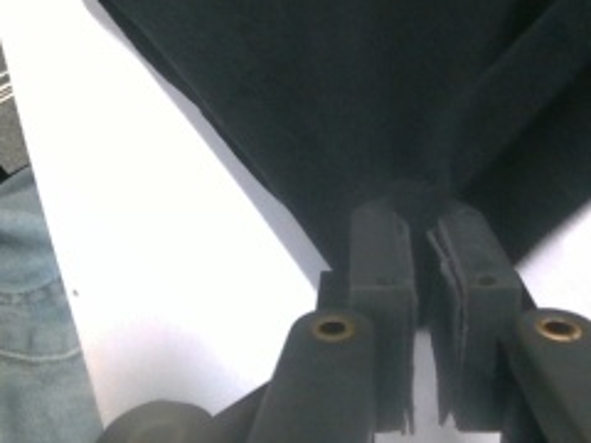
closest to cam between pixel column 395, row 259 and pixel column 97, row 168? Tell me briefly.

Closer: pixel column 395, row 259

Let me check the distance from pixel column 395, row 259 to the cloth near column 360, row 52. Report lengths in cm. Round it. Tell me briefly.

10 cm

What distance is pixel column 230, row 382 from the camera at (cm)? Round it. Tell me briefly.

Looks like 13 cm.

